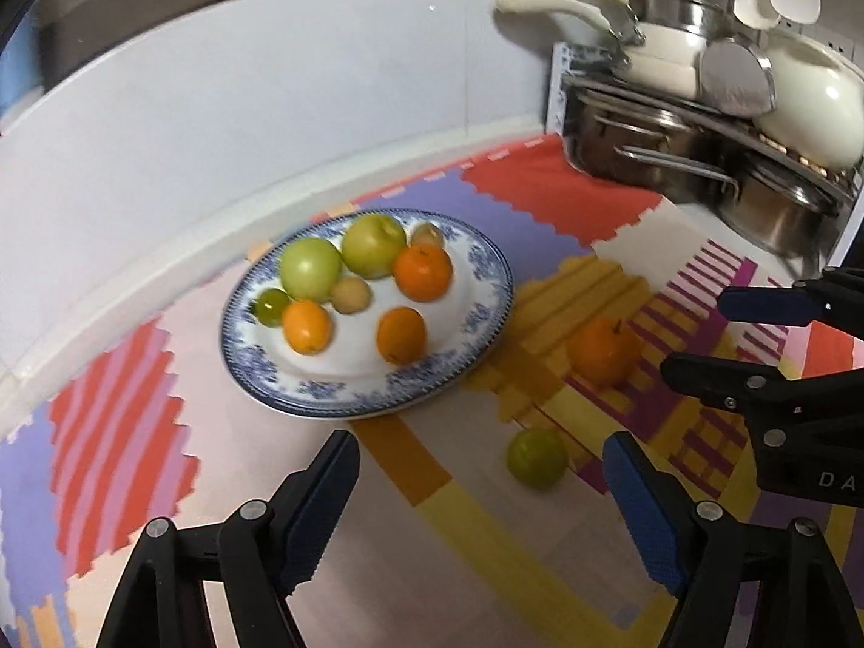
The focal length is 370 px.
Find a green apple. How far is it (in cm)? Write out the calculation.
Position in the image: (372, 243)
Edge pixels: (356, 273), (389, 216)
Size in pixels = √((389 - 356)² + (273 - 216)²) = 66 px
Real size ≈ 4.8 cm
Depth = focal length × real size / size in pixels = 370 × 4.8 / 66 = 26.9 cm
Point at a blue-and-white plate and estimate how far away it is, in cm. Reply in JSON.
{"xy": [345, 380], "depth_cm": 20.9}
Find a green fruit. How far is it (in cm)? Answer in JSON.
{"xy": [537, 457], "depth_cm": 16.3}
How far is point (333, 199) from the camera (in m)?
0.325
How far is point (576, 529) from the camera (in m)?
0.158
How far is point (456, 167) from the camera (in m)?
0.394
